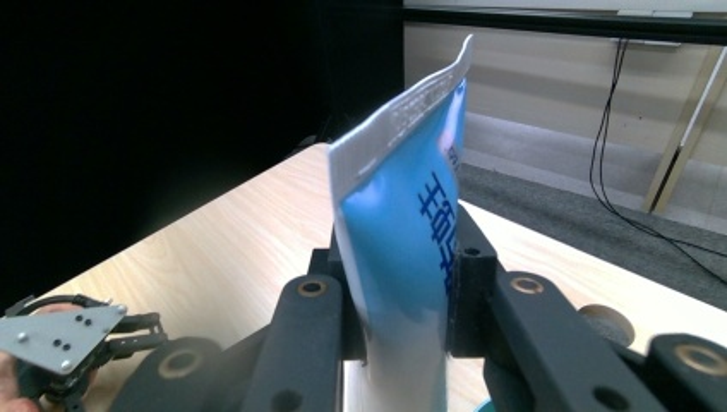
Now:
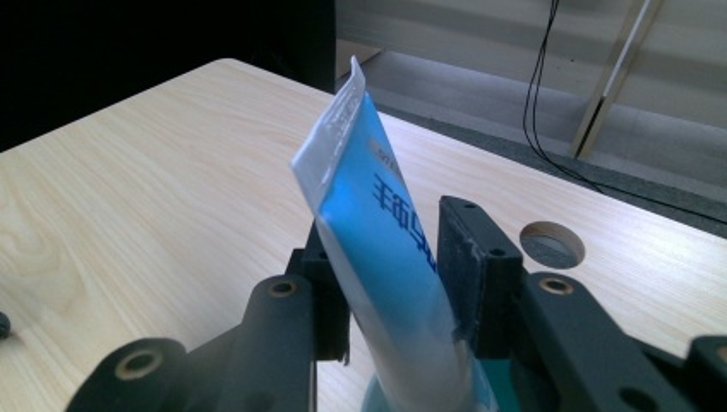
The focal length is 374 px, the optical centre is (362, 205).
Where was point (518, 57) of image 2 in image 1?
[582, 115]
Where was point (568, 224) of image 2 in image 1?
[620, 308]
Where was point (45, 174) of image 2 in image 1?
[198, 245]
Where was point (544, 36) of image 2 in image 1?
[608, 96]
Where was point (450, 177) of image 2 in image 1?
[514, 260]
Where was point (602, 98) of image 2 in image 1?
[678, 149]
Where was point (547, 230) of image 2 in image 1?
[601, 312]
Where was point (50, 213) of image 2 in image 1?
[206, 278]
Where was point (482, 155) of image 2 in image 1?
[543, 239]
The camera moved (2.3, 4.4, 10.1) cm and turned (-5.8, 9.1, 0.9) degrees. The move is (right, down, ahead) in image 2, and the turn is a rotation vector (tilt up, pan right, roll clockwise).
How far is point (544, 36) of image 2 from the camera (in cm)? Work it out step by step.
Match in image 1: (608, 96)
Lens distortion: small
Without the rotation = (608, 96) rotated by (5.8, -9.1, -0.9) degrees = (535, 62)
Disparity in y = 62 - 36 = 26 px
Pixels from centre = 62 - 205 = -143 px
Depth = (focal length × move down - pixels from centre × move ahead) / disparity = (374 × 4.4 - (-143) × 10.1) / 26 = (1645.6 - (-1444.3)) / 26 = 3089.9 / 26 = 118.8 cm
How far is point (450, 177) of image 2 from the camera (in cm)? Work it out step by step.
Match in image 1: (514, 260)
Lens distortion: small
Without the rotation = (514, 260) rotated by (5.8, -9.1, -0.9) degrees = (448, 218)
Disparity in y = 218 - 177 = 41 px
Pixels from centre = 218 - 205 = 13 px
Depth = (focal length × move down - pixels from centre × move ahead) / disparity = (374 × 4.4 - 13 × 10.1) / 41 = (1645.6 - 131.3) / 41 = 1514.3 / 41 = 36.9 cm
